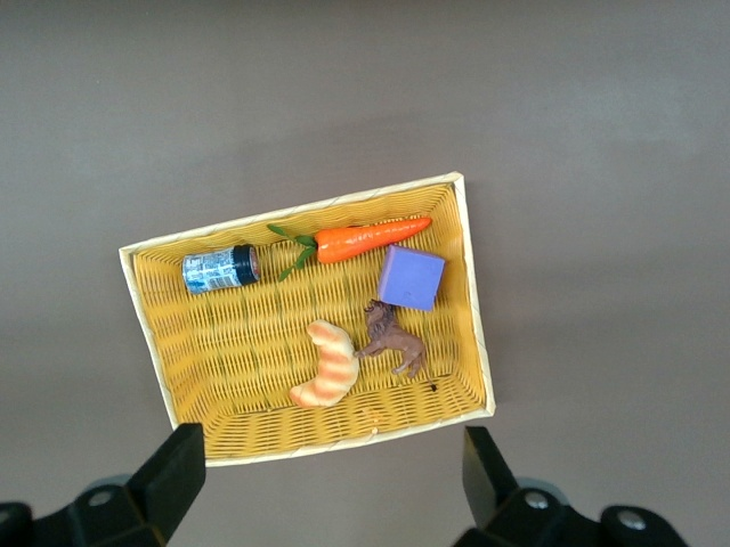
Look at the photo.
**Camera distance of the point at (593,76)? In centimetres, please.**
53 centimeters or so.

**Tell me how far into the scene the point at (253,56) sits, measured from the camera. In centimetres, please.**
The camera is 52 centimeters from the point at (253,56).

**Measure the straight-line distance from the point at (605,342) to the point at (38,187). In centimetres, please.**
I get 75 centimeters.

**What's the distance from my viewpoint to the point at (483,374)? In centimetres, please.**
Estimated at 52 centimeters.

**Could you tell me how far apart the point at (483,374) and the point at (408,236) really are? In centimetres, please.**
Around 19 centimeters.

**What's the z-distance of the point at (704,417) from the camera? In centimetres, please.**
Somewhere near 59 centimeters.

